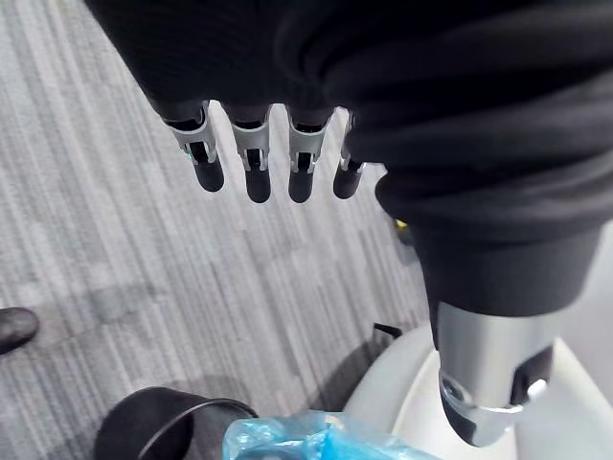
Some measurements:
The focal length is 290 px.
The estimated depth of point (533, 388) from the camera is 0.084 meters.
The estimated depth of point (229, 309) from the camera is 0.719 meters.
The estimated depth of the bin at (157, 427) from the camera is 0.405 meters.
